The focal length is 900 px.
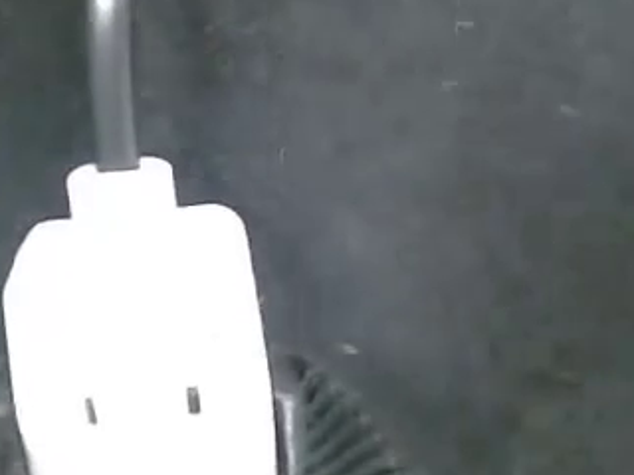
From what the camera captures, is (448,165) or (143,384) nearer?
(143,384)

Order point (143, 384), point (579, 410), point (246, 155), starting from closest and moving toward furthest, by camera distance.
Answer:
point (143, 384)
point (246, 155)
point (579, 410)

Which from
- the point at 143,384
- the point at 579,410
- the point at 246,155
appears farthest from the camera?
the point at 579,410

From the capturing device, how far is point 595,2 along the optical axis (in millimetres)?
131

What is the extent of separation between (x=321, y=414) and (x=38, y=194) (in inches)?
1.95

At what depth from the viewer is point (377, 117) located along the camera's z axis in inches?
5.09

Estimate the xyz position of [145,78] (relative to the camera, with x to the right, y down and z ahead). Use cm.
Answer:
(-2.3, -2.2, 12.1)

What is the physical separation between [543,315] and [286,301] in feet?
0.131

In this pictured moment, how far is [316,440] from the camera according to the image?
108 mm

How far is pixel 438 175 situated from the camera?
0.439 feet

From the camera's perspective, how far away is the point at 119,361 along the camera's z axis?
105mm

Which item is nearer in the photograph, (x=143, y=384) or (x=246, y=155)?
(x=143, y=384)

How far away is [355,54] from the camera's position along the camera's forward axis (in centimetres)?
12.6

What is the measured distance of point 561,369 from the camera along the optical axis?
147mm

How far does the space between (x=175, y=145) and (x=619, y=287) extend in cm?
7.1

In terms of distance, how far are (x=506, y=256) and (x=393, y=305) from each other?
1.8 cm

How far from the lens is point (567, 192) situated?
138 mm

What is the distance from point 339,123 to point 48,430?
5.8cm

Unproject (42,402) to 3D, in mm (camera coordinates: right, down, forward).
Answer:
(-33, 20, 105)

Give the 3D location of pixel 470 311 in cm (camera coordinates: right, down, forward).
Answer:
(2.3, 1.1, 14.1)

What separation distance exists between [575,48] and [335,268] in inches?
1.76

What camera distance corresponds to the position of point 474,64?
130 mm
